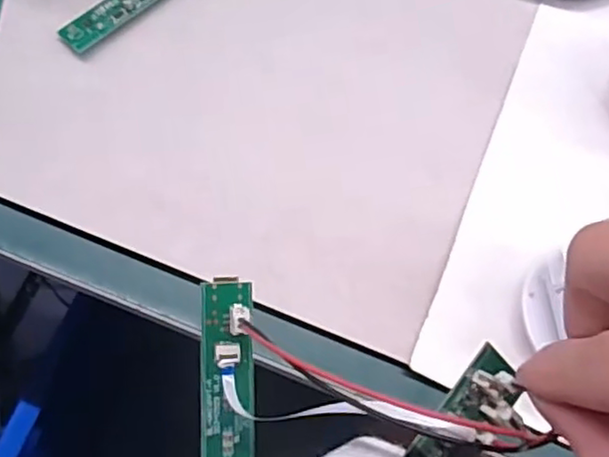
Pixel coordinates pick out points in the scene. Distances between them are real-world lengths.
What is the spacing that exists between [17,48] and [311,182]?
0.175m

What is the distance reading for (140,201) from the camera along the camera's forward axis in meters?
0.290

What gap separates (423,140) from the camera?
30.2cm

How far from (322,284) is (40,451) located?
269 mm

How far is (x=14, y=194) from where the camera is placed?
282 millimetres

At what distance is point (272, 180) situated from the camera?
29.9cm

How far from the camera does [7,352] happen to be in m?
0.620

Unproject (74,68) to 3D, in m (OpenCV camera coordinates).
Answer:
(-0.121, -0.085, 0.316)

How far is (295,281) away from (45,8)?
208 millimetres

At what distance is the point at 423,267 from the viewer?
0.909 ft

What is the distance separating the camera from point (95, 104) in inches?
12.22

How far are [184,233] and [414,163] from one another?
112 millimetres

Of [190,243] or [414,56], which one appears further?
[414,56]

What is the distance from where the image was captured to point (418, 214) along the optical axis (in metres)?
0.286

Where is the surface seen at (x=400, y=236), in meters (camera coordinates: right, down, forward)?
(0.042, 0.003, 0.283)

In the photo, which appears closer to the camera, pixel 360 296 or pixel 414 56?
pixel 360 296

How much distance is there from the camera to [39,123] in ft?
0.991

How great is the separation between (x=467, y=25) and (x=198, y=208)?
0.566ft

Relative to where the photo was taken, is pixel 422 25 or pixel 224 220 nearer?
pixel 224 220

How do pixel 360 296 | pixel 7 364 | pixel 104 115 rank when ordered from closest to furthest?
pixel 360 296, pixel 104 115, pixel 7 364

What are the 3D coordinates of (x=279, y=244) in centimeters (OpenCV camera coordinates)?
(-1.2, 0.7, 28.2)

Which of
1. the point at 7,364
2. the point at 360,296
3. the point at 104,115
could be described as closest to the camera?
the point at 360,296

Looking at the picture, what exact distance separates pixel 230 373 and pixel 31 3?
246 millimetres
